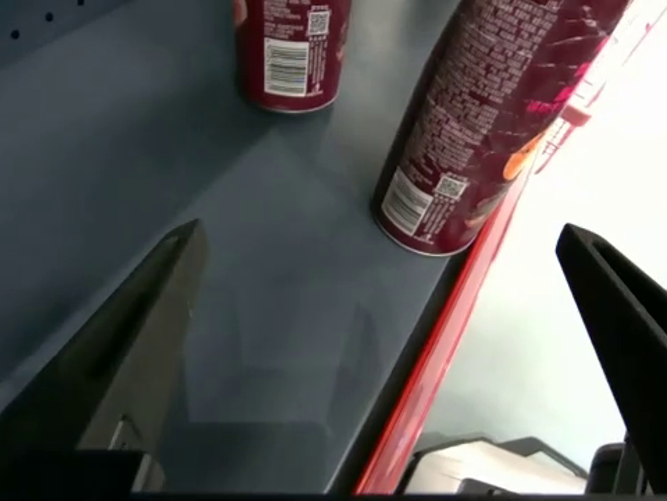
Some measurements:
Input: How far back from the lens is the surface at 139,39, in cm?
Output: 32.0 centimeters
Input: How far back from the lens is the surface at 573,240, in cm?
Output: 11.6 centimeters
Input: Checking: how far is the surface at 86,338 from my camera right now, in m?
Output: 0.084 meters
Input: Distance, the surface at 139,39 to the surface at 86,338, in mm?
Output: 299 millimeters
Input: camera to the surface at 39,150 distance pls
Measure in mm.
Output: 257 millimeters
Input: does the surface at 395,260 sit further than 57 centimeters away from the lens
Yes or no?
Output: No
